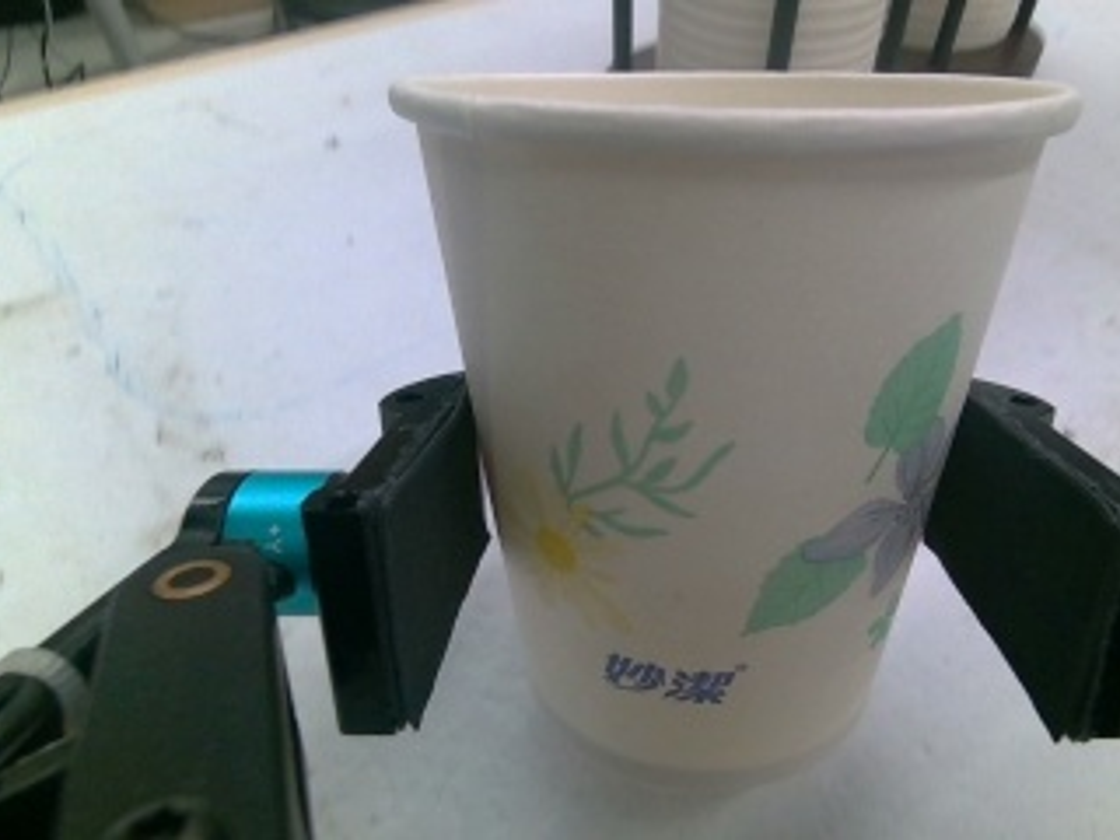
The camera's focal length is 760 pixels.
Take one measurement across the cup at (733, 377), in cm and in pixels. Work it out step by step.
Actual size ≈ 8.7 cm
Opposite edges: (733, 75), (733, 768)
Size in pixels = 768 - 75 = 693 px
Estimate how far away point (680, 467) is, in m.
0.071
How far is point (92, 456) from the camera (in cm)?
16.0
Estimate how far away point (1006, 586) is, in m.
0.085
